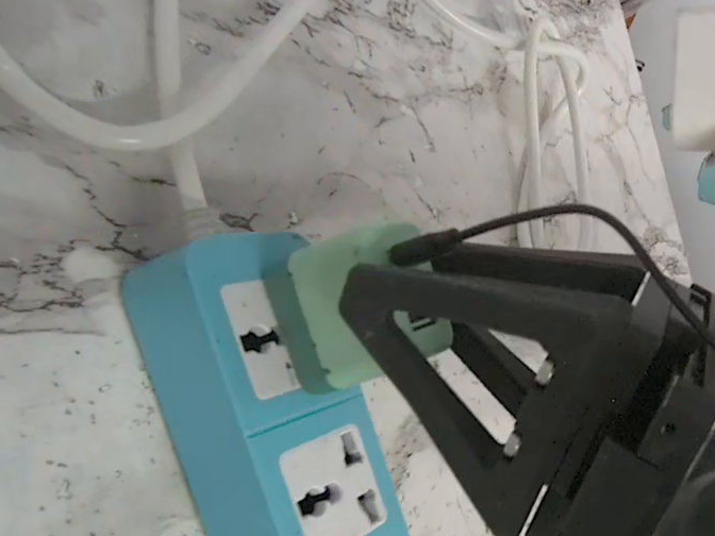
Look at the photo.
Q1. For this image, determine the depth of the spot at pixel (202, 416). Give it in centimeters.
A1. Close to 23.2 centimeters.

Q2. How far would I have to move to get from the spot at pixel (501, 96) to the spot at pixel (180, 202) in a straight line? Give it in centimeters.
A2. It comes to 23.0 centimeters.

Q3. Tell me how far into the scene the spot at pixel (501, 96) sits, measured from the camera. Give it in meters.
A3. Roughly 0.438 meters.

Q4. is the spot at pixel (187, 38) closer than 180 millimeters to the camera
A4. no

